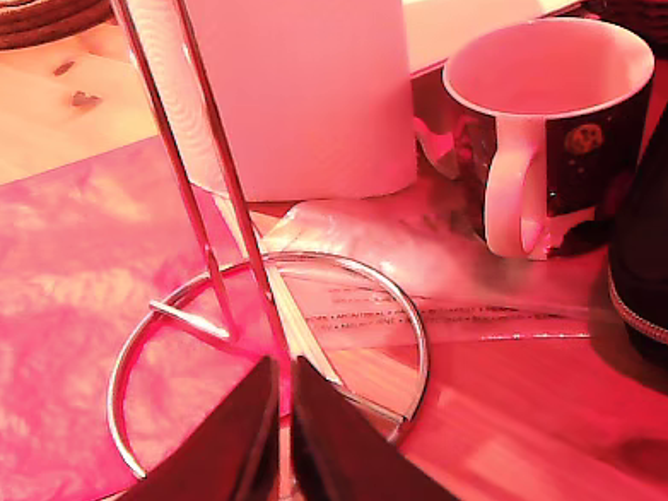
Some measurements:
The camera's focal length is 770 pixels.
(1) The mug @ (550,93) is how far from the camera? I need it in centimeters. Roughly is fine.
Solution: Roughly 36 cm from the viewpoint.
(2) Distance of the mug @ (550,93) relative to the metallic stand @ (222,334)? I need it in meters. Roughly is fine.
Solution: Close to 0.19 m.
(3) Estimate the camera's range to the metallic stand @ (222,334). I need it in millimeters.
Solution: Approximately 350 mm.
